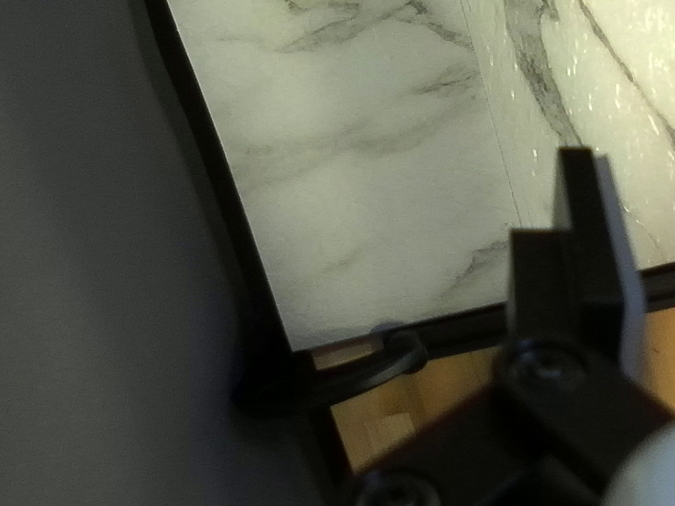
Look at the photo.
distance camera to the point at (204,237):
571 mm
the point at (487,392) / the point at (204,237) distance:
471 mm
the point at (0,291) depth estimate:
402 mm
